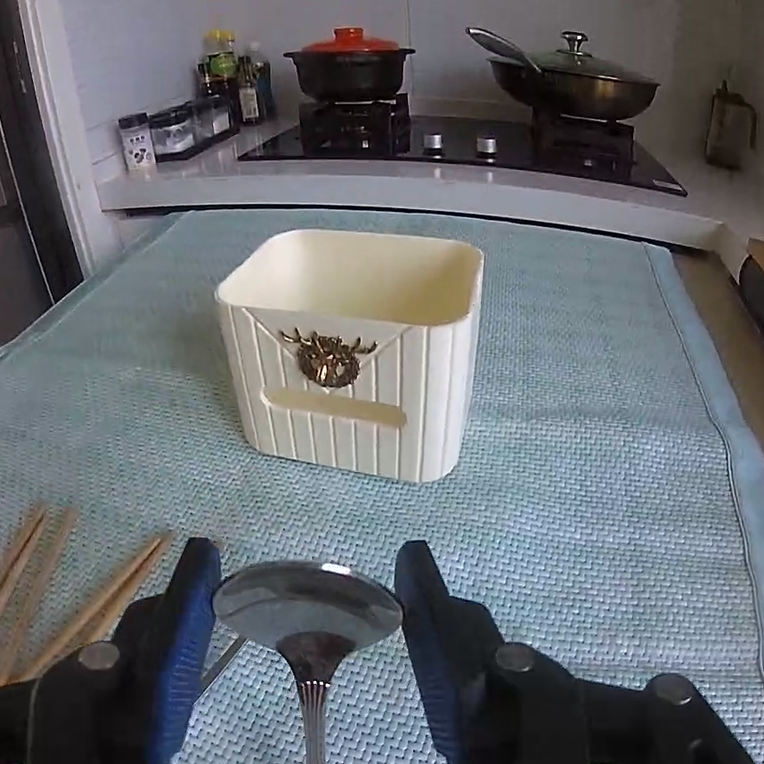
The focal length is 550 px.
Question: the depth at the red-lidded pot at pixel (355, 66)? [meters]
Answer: It's 0.849 meters away.

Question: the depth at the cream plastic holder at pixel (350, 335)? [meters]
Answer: It's 0.309 meters away.

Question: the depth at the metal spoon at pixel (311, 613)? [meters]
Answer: It's 0.113 meters away.

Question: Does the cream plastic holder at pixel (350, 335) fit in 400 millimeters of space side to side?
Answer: Yes

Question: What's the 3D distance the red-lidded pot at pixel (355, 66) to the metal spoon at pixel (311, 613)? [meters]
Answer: I get 0.993 meters.

